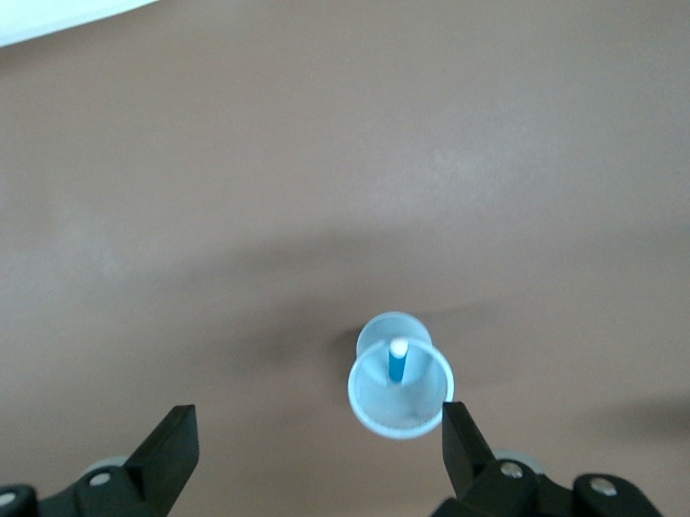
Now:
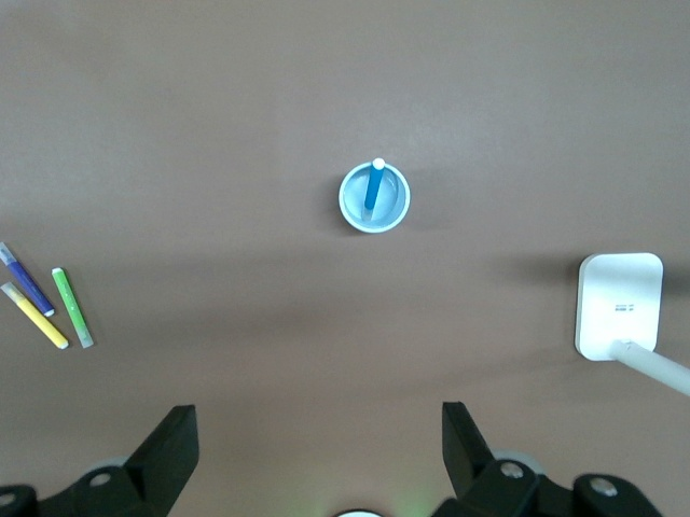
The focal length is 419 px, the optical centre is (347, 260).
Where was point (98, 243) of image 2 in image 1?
[49, 459]
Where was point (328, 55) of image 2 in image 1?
[301, 181]
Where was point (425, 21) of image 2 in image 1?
[425, 114]
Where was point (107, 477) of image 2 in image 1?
on the gripper
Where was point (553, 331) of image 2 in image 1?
out of view
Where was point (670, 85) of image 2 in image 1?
out of view
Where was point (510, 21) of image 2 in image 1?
[546, 92]
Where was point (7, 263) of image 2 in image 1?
out of view
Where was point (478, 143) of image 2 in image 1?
[528, 264]
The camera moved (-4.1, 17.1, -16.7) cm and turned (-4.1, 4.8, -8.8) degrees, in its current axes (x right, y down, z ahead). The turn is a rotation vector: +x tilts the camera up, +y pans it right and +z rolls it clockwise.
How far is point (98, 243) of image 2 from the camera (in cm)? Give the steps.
In image 1: (49, 459)
Lens distortion: small
Without the rotation = (49, 459) rotated by (4.1, -4.8, 8.8) degrees = (-24, 384)
Shift in y = 384 − 243 = 141 px
Pixels from centre = 384 − 260 = 124 px
Depth = (focal length × move down − pixels from centre × move ahead) ÷ shift = (419 × 17.1 − 124 × (-16.7)) ÷ 141 = (7164.9 − (-2070.8)) ÷ 141 = 9235.7 ÷ 141 = 65.5 cm
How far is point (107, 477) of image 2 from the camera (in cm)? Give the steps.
In image 1: it moves with the camera, so can't triangulate
Depth by eye ≈ 10.4 cm
